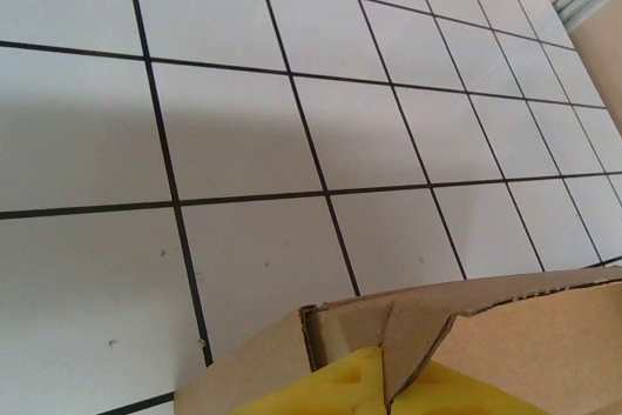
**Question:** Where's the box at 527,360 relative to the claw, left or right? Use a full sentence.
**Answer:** With the gripper as reference, the box at 527,360 sits to the right.

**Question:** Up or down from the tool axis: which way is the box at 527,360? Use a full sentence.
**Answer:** To aim directly at the box at 527,360, the end effector must shift, in its own frame, down.

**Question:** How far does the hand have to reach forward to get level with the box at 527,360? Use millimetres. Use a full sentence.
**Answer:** The approach depth from the fingertips to the box at 527,360 is about 50 millimeters.

